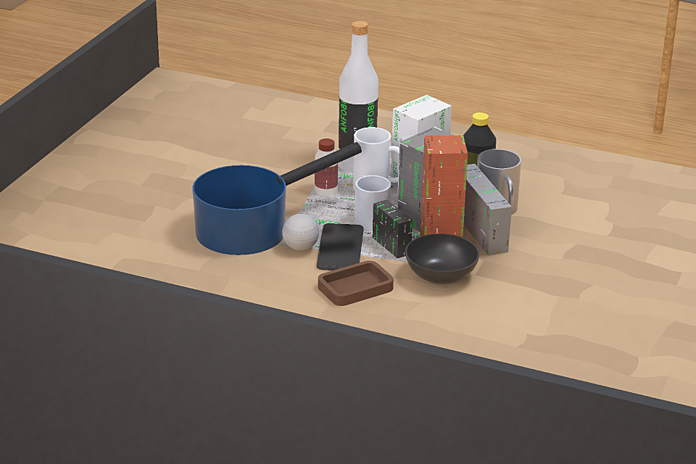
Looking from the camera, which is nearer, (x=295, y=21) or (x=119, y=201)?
(x=119, y=201)

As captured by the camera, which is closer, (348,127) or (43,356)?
(43,356)

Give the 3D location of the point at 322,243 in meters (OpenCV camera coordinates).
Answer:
(-0.045, 0.022, 2.873)

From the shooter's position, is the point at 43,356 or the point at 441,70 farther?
the point at 441,70

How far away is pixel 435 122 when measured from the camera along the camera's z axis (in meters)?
3.016

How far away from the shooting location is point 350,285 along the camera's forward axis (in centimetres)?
276.3

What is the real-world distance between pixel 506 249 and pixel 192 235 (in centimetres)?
57.5

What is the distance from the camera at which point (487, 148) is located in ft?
9.848

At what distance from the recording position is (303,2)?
560.7cm

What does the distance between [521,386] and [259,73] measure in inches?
120.74

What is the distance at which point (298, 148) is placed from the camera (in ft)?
10.557

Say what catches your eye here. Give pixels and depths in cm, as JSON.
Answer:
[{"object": "box", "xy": [444, 185], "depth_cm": 279.3}, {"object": "bottle", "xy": [357, 93], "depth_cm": 304.0}]

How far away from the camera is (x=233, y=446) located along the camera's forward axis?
2404mm

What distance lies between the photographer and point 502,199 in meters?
2.844

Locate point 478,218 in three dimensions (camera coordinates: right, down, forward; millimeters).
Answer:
(237, -24, 2880)

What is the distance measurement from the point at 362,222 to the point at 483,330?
0.391 meters

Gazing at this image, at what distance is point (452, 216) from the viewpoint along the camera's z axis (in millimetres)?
2826

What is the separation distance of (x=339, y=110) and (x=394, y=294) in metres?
0.498
